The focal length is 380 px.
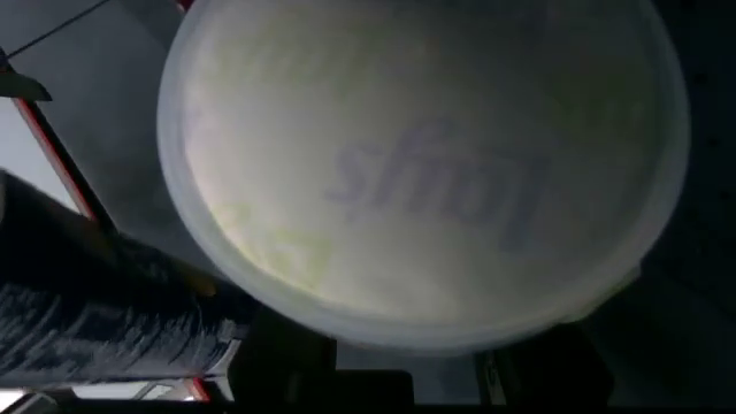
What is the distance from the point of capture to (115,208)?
1.075 feet

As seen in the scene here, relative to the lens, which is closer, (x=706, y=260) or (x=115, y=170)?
(x=706, y=260)

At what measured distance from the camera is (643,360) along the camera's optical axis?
24.8 centimetres

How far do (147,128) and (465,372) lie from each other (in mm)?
353

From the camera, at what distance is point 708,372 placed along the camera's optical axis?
0.243 meters

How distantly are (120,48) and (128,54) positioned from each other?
0.015 m

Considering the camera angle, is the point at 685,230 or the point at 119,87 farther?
the point at 119,87

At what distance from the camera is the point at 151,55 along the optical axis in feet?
1.344

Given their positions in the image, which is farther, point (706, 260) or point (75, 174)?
point (75, 174)

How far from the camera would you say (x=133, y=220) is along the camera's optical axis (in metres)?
0.322

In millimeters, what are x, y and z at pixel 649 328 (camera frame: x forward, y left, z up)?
(255, -191, -80)

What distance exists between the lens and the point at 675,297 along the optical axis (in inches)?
10.24

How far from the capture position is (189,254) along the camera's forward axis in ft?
0.991

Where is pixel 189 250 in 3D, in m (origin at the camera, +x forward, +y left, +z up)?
(0.304, 0.142, -0.033)

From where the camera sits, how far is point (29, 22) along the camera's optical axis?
450mm

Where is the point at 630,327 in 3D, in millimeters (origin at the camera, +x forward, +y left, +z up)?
(257, -179, -80)

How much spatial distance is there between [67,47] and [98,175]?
0.633ft

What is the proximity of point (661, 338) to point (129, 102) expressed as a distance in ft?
1.620

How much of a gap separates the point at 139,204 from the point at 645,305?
0.401 metres

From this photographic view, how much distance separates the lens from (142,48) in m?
0.414

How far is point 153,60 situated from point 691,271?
518 mm
